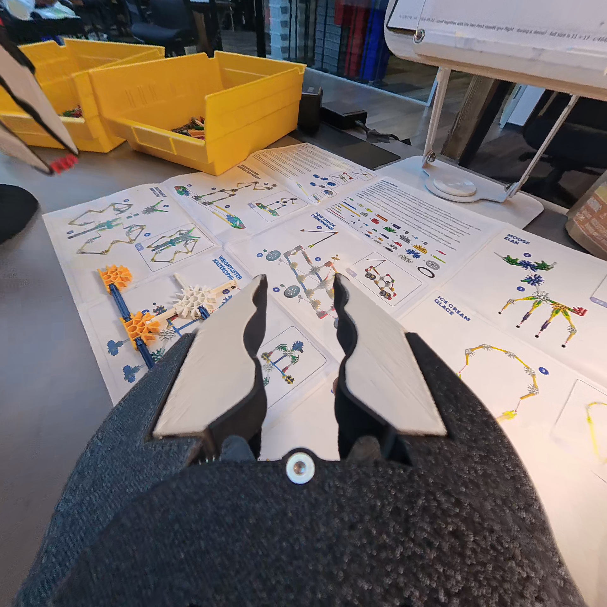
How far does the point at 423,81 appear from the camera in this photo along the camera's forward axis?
13.331 feet

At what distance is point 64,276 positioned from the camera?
251 mm

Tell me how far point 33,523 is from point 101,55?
0.81 metres

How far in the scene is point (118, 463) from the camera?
5.6 centimetres

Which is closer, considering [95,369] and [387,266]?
[95,369]

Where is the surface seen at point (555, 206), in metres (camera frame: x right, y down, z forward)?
(0.381, -0.147, 0.384)

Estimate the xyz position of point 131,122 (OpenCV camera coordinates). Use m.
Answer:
(-0.259, -0.272, 0.383)

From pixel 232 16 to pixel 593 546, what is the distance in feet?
21.45

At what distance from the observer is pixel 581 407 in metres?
0.18

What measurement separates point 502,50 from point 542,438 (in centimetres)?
34.3

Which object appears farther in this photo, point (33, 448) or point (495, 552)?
point (33, 448)

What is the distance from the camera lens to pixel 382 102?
3307 mm

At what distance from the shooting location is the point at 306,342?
8.52 inches

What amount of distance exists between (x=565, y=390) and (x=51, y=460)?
1.167 ft

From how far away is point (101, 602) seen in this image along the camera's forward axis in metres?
0.04

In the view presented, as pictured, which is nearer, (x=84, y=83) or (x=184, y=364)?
(x=184, y=364)

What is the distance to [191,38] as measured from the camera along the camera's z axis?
266.2 centimetres
